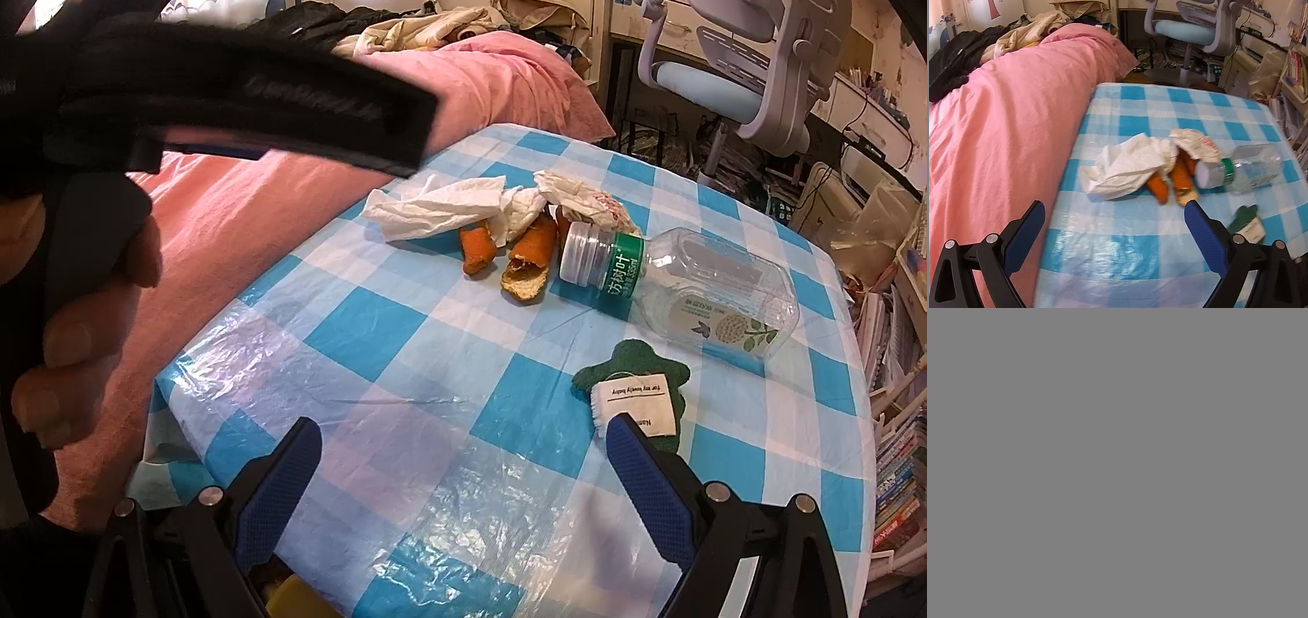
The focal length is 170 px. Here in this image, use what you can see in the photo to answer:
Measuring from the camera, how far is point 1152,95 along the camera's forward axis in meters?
0.373

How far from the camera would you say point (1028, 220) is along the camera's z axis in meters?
0.084

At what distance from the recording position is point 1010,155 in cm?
20.7

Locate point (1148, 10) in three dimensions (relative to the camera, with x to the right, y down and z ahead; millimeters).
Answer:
(134, -613, 547)

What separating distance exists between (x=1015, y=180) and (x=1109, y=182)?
0.121m

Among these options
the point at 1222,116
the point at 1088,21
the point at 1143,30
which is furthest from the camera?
the point at 1143,30

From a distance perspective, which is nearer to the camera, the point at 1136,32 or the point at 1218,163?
the point at 1218,163

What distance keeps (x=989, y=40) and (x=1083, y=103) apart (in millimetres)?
736

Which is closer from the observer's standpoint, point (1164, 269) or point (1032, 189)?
point (1164, 269)

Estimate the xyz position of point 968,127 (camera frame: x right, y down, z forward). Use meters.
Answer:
(-0.280, -0.049, 0.231)

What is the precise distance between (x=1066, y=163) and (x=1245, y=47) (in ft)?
4.594

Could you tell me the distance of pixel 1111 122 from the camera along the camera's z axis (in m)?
0.317

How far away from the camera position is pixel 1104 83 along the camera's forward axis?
41.6 cm

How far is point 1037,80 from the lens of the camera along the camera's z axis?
336mm

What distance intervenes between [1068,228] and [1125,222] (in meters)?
0.072

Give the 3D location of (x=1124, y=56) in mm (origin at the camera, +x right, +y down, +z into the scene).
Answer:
(29, -416, 658)

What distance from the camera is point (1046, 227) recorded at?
0.625ft

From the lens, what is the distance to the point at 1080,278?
6.10 inches

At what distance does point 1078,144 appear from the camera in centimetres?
28.2

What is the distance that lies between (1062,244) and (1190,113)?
32.8 centimetres

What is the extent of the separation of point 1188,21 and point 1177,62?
2.799 feet

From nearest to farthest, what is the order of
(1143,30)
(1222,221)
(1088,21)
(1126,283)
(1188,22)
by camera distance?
1. (1126,283)
2. (1222,221)
3. (1188,22)
4. (1088,21)
5. (1143,30)

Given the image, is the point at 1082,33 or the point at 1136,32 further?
the point at 1136,32
